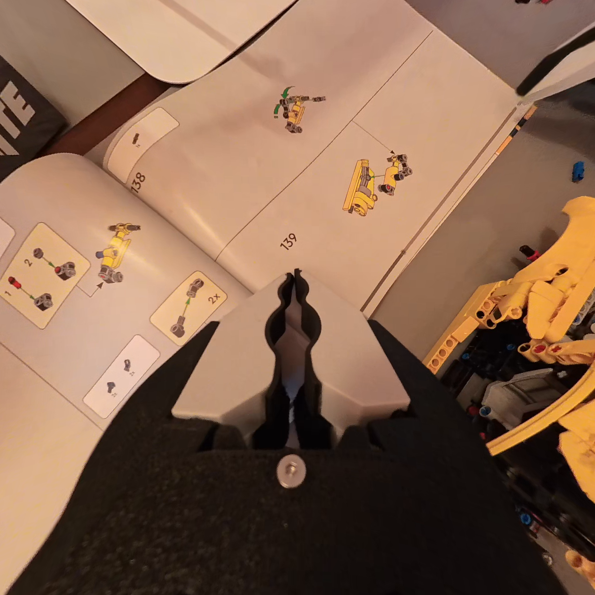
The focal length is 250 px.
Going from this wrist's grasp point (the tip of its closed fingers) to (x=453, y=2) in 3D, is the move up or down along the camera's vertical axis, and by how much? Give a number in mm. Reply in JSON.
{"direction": "up", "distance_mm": 230}

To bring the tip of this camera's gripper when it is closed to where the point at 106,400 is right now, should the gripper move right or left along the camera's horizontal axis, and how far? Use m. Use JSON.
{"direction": "left", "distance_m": 0.106}

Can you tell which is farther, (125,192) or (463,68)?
(463,68)

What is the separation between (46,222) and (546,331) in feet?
0.853

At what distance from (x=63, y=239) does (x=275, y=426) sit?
0.151 meters

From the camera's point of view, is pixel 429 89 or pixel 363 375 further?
pixel 429 89

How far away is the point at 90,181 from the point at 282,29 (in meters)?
0.182

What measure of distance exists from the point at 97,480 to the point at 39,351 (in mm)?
140

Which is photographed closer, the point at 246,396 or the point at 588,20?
the point at 246,396

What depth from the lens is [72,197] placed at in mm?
132

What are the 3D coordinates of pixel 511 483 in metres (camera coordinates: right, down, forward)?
(0.103, 0.090, 0.120)

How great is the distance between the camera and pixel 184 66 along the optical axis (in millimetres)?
179

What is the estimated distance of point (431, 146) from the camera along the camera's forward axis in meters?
0.187

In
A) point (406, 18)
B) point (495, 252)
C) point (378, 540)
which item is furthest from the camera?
point (406, 18)

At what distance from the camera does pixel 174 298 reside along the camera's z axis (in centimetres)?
13.1

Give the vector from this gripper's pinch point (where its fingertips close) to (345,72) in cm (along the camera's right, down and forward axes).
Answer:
(3.7, -15.7, 3.7)

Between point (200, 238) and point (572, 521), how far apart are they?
9.44 inches

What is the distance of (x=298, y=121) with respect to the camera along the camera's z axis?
0.179 meters

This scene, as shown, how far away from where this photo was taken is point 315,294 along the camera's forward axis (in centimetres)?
11.1

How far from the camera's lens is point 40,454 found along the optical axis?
14.0 cm

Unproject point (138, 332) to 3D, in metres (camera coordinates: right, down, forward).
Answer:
(-0.082, 0.018, 0.129)

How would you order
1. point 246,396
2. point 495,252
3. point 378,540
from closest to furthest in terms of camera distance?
point 378,540
point 246,396
point 495,252

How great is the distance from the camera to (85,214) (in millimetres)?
131

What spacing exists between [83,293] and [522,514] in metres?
0.249

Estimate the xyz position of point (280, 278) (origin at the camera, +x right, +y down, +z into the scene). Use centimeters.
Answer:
(-0.8, -1.0, 12.4)

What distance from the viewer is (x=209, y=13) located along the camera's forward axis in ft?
0.611

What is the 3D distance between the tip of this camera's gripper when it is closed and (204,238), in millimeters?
62
